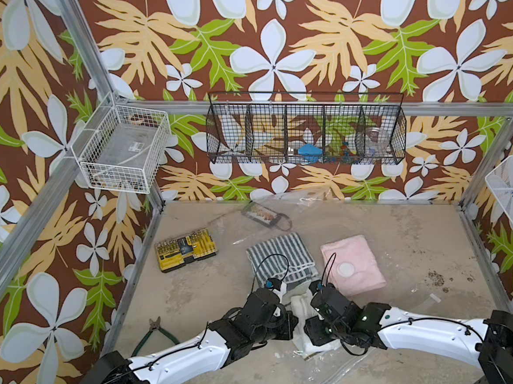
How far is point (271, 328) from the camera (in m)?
0.72
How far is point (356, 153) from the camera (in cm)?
98.8
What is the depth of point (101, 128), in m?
0.85
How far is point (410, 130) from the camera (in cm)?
103.1
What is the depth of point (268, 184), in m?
1.20
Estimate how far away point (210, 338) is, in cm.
59.0
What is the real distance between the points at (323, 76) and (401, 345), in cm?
72.3
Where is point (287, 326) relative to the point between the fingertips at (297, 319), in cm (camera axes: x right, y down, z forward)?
-2.4, -1.2, -10.5
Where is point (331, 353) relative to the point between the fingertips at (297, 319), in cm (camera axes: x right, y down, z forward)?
9.3, 9.6, 1.9
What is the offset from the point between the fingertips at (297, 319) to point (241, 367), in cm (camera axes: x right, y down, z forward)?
-14.7, 12.3, -0.7
